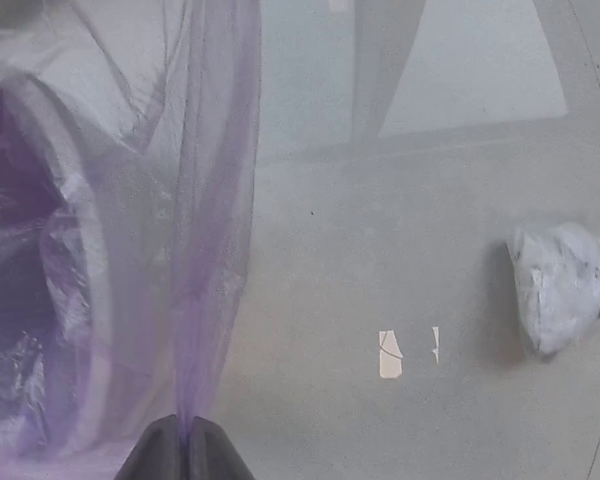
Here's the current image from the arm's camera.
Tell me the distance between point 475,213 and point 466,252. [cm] That's roughly 3.4 centimetres.
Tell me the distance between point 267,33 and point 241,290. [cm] That's roughly 25.5 centimetres.
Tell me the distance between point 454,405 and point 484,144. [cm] That's roughly 23.5 centimetres.
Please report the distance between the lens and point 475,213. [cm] Roughly 30.4 centimetres from the viewpoint.
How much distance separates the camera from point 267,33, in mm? Close to 312 millimetres.
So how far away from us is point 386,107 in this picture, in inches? Point 386,107 sits about 12.1 inches away.
